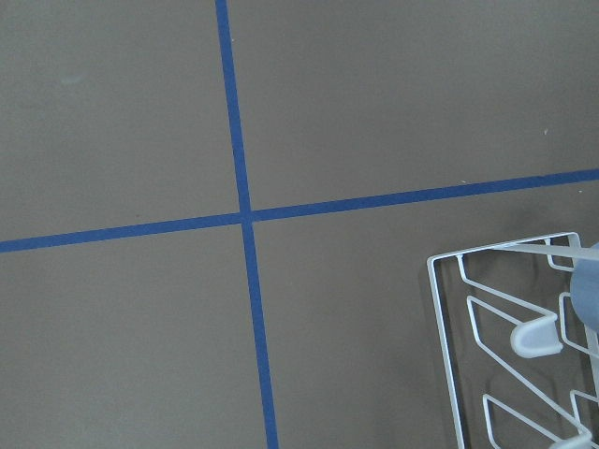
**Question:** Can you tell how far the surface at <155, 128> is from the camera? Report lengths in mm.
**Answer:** 392 mm.

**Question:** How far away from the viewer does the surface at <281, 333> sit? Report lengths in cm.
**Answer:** 38.8 cm.

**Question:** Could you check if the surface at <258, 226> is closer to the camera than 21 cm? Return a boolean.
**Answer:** False

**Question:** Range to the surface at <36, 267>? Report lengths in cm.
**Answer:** 39.1 cm.

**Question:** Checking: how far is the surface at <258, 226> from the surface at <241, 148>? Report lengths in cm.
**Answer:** 7.3 cm.

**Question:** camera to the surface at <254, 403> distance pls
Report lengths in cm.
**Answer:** 38.7 cm.

